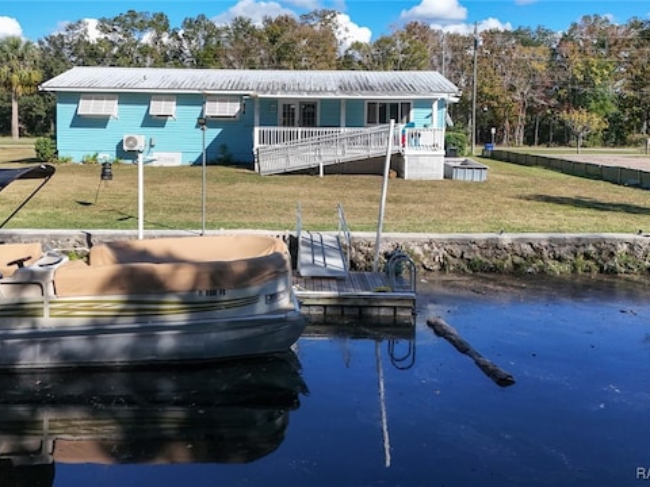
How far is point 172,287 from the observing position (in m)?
8.60

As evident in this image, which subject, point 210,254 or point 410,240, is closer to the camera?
point 210,254

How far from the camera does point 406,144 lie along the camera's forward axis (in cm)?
2651

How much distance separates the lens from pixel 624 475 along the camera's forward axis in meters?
6.52

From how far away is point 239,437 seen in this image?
284 inches

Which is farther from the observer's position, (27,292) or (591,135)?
(591,135)

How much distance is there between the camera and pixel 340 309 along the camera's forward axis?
1119 cm

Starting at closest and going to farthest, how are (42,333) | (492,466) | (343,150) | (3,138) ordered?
(492,466) < (42,333) < (343,150) < (3,138)

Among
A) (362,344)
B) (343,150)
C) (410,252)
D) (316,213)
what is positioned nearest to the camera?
(362,344)

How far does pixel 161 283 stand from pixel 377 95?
68.9ft

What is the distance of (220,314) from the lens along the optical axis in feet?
29.0

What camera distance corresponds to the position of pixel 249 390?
8469mm

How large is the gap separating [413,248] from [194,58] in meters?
62.8

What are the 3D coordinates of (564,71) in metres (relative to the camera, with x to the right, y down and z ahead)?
(19.79, -14.32, 64.00)

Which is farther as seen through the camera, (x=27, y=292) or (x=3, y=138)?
(x=3, y=138)

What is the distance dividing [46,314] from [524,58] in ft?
197

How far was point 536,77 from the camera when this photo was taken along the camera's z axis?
6243 cm

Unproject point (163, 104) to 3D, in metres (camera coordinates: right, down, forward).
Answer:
(-6.39, -5.49, 29.73)

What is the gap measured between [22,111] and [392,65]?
31.3 metres

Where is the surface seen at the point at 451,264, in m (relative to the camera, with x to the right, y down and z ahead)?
(2.38, 0.40, 14.44)

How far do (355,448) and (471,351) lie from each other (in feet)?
10.4

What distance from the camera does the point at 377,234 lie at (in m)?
13.3

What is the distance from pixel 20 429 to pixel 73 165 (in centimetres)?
2279
